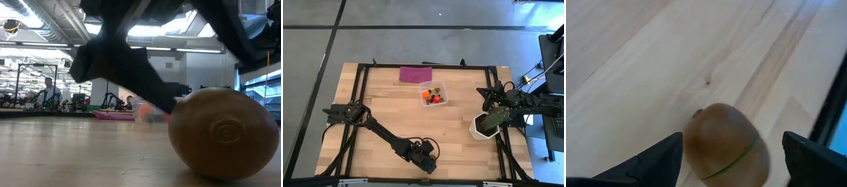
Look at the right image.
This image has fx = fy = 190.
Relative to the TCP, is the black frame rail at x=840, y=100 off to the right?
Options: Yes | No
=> Yes
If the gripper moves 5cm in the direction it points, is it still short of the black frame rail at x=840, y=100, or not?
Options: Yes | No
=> Yes
